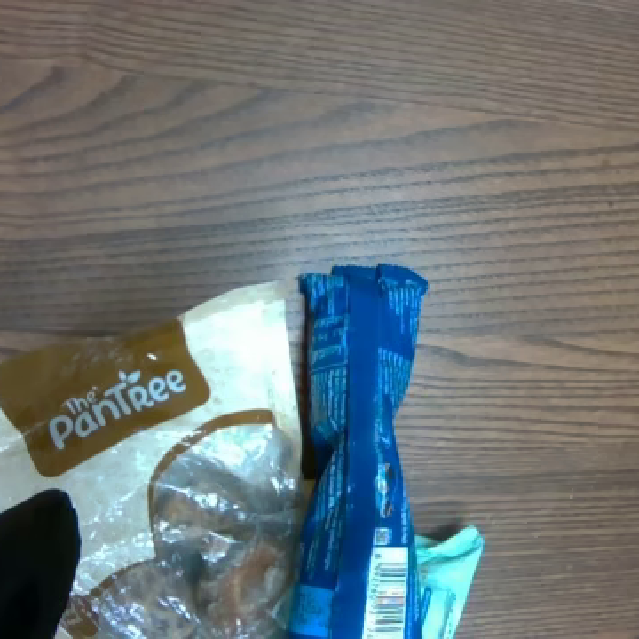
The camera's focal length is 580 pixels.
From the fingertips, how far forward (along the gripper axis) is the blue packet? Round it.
That'd be 7 centimeters.

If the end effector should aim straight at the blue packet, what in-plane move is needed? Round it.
1 centimeter left and 11 centimeters down, then it's aligned.

